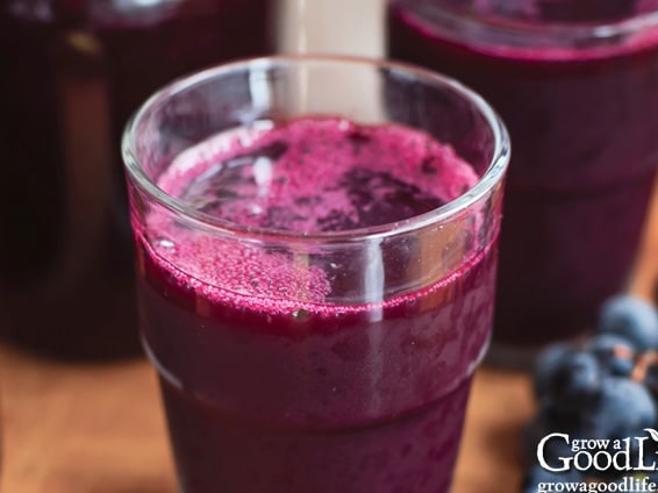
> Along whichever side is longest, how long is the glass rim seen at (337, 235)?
78 mm
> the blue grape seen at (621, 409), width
16 mm
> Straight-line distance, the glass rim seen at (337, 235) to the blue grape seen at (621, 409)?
96 mm
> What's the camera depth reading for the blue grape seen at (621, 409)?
419 mm
